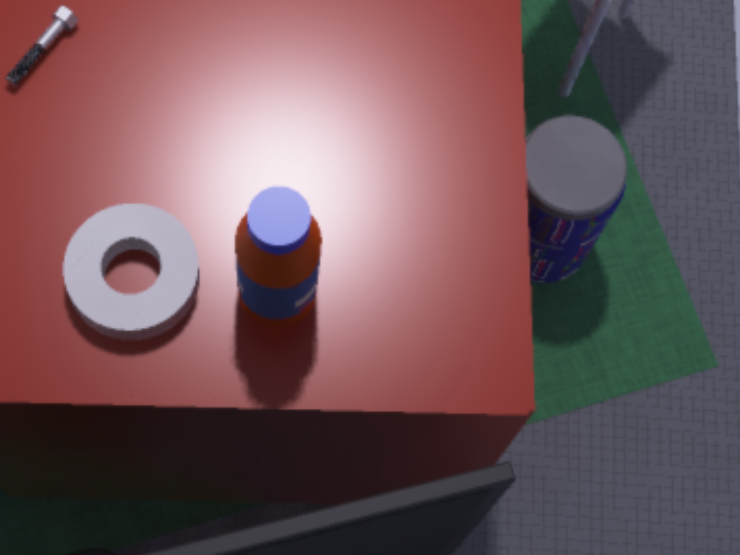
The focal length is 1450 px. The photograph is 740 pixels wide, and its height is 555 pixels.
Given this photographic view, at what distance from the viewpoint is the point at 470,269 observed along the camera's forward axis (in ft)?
2.63

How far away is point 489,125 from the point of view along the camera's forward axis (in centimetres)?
83.0

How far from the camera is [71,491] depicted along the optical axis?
3.298 ft

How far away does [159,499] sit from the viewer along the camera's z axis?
1.03 m

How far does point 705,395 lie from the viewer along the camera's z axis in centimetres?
108.6

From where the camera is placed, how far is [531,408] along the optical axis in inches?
30.66

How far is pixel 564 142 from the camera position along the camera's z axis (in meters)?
0.98

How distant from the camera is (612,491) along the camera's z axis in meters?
1.06
